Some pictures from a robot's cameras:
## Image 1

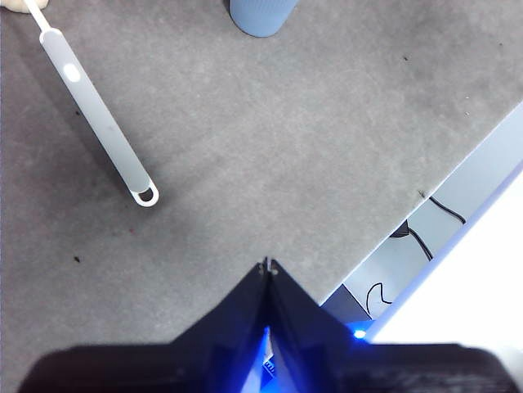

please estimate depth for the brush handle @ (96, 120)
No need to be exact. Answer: 30 centimeters
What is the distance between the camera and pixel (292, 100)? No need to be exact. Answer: 37 centimeters
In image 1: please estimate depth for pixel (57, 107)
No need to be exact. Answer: 31 centimeters
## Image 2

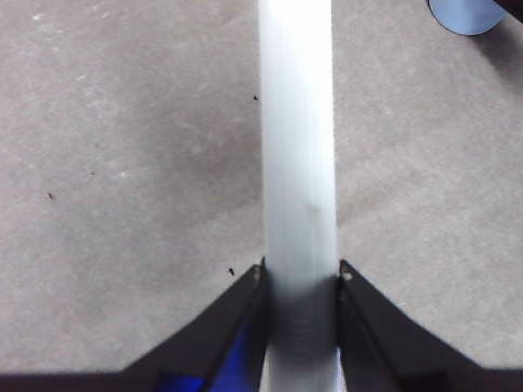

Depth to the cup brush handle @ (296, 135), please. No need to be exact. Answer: 11 centimeters
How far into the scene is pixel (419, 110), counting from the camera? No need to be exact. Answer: 34 centimeters
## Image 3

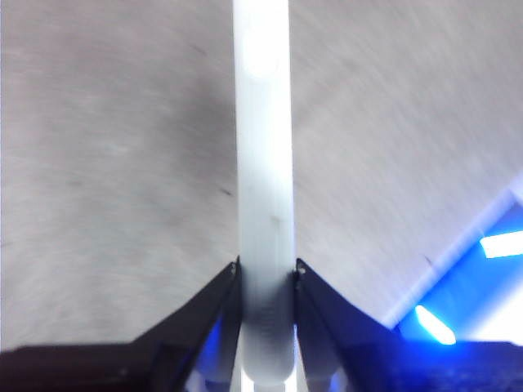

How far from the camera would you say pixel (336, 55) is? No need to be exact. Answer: 29 centimeters
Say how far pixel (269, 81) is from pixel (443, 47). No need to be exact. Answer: 23 centimeters
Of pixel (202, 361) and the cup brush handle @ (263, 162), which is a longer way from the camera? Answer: The cup brush handle @ (263, 162)
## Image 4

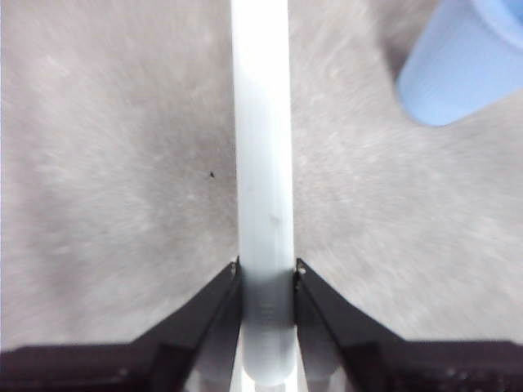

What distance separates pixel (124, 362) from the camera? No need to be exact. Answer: 5 centimeters
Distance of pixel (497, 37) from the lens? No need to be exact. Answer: 18 centimeters
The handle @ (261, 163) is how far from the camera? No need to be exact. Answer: 11 centimeters
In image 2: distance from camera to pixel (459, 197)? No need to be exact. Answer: 32 centimeters
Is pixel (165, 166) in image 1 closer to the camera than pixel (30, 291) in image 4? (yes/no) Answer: No
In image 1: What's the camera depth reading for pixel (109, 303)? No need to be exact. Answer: 28 centimeters
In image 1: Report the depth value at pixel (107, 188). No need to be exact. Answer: 30 centimeters
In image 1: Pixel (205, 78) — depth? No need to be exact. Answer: 35 centimeters
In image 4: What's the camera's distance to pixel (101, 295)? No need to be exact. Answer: 23 centimeters
